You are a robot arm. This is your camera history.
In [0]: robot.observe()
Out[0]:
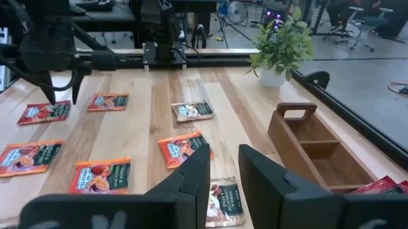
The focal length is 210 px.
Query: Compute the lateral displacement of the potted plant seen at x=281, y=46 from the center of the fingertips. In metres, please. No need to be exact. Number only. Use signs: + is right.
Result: +0.16
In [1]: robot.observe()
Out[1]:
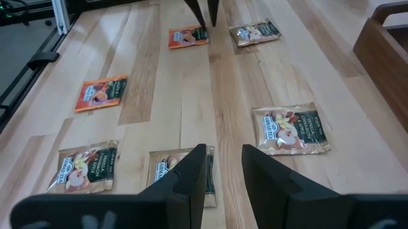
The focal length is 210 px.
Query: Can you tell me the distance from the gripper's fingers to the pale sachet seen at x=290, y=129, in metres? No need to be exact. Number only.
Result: 0.15
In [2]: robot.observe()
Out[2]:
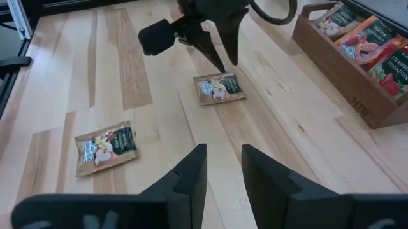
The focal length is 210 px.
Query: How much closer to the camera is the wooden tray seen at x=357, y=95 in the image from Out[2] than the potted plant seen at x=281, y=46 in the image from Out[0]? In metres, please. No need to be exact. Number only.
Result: 0.17
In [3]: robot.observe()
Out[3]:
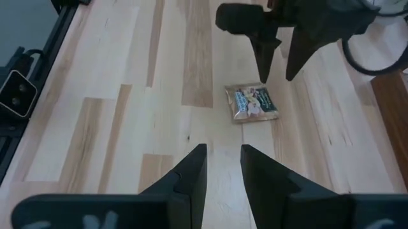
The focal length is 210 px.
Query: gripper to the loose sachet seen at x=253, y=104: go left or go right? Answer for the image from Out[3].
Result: right
